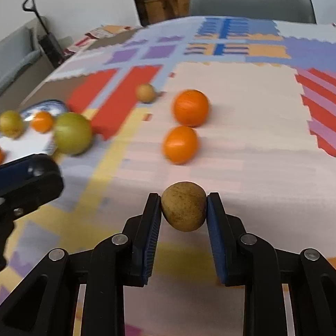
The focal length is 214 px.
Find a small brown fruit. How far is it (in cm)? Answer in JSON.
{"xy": [184, 205], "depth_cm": 11.0}
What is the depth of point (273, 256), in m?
0.065
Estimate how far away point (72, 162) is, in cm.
22.1
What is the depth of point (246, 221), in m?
0.147
